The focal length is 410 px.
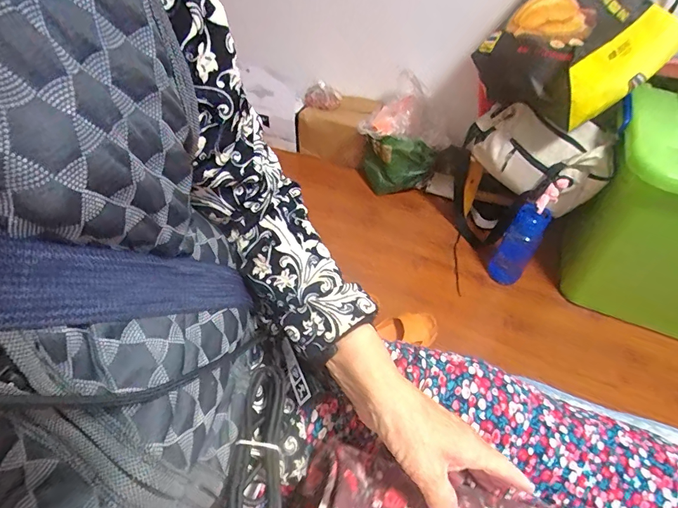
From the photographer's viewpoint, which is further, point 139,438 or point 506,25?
point 506,25

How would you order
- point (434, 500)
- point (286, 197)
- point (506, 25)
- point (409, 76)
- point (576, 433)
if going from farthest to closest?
point (409, 76)
point (506, 25)
point (576, 433)
point (286, 197)
point (434, 500)

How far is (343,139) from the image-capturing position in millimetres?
1578

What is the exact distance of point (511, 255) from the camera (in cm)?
129.5

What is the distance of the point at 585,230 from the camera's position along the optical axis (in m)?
1.288

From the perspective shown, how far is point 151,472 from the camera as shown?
0.195 meters

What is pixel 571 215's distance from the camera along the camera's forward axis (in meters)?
1.300

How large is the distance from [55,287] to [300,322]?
0.609 ft

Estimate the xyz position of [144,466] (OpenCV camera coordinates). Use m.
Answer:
(-0.091, 0.100, 0.193)

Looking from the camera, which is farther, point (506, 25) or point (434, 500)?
point (506, 25)

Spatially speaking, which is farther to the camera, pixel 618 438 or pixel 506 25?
pixel 506 25

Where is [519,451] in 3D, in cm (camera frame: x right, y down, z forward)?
(17.1, 18.7, 38.8)

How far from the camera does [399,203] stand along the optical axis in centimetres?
158.8

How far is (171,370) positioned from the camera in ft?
0.723

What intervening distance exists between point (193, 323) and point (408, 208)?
137.5cm

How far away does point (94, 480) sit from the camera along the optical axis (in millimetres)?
190

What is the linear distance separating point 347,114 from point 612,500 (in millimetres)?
1375

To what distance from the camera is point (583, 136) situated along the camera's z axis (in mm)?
1134

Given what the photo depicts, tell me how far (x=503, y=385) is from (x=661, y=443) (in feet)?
0.571

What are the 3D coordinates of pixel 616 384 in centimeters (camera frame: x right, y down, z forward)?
(71.5, 33.5, 105.7)

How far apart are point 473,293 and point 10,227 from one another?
3.929 feet

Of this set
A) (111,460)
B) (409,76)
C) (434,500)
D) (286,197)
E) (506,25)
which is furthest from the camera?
(409,76)

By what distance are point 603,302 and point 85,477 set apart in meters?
1.516
